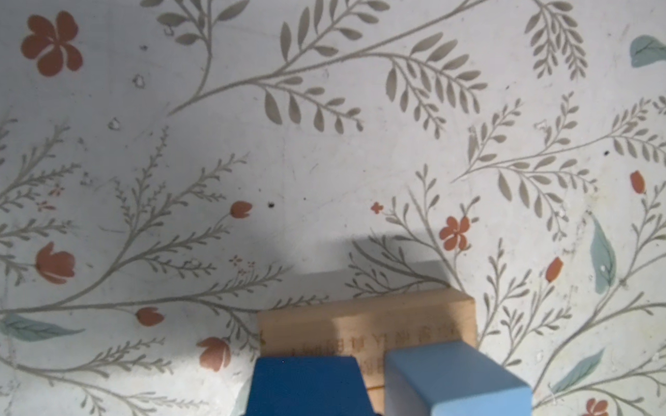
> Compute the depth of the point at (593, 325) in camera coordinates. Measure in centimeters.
about 15.5 cm
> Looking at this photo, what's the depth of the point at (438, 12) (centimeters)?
about 13.0 cm
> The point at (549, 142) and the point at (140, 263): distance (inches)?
about 6.1 in
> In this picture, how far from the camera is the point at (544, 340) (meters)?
about 0.149 m
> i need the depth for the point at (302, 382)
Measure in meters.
about 0.090 m
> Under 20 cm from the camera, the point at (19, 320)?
yes
